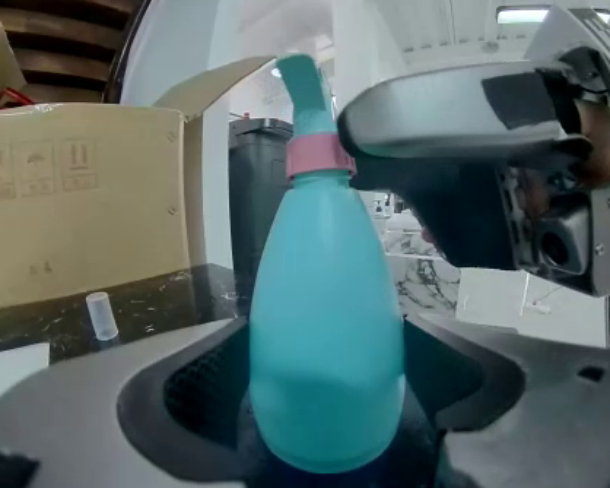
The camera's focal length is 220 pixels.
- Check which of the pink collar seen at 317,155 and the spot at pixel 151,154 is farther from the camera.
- The spot at pixel 151,154.
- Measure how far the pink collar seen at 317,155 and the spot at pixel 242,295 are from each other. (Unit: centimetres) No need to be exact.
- 26 cm.
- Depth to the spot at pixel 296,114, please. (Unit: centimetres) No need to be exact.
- 8 cm.
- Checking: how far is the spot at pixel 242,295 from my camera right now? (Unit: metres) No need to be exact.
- 0.30 m.
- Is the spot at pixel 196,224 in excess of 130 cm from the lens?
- No.
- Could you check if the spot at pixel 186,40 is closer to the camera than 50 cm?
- No.
